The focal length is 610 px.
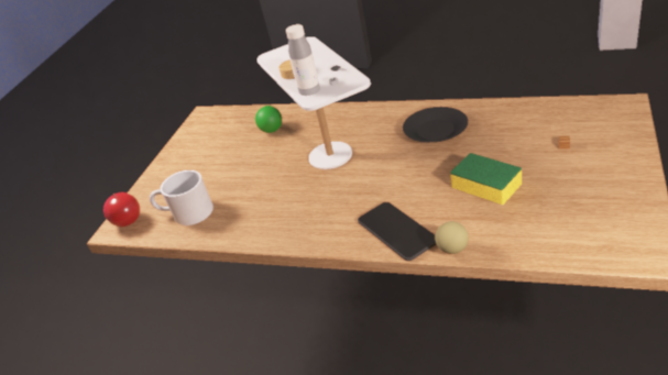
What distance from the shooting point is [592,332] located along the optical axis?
159.4 centimetres

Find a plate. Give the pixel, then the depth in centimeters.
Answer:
[435, 124], 138.6 centimeters

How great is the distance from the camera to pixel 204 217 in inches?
50.42

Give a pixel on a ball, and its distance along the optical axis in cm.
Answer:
(269, 119), 146.1 cm

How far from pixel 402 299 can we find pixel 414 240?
750 millimetres

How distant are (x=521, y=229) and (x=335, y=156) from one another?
1.485ft

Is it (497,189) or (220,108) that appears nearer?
(497,189)

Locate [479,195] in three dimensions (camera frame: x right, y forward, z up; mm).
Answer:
(277, 1164, -14)

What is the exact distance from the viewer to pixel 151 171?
4.841 feet

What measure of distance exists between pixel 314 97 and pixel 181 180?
36.7cm

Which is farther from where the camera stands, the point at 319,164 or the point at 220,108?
the point at 220,108

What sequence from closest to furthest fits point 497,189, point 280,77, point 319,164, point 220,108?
point 497,189
point 280,77
point 319,164
point 220,108

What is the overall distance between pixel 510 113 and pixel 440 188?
0.963 feet

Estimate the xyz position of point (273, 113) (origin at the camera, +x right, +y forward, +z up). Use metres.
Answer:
(-0.145, 1.465, 0.177)

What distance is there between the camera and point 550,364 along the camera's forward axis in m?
1.545

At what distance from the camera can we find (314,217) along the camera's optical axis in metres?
1.218

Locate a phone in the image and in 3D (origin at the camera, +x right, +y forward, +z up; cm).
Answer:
[397, 231], at (11.8, 112.6, -8.1)

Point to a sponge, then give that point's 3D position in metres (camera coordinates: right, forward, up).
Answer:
(486, 177), at (0.287, 1.147, 0.019)

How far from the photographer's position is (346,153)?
135.9 centimetres

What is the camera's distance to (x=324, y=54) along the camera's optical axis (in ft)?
4.203

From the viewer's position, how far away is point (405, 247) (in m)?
1.088
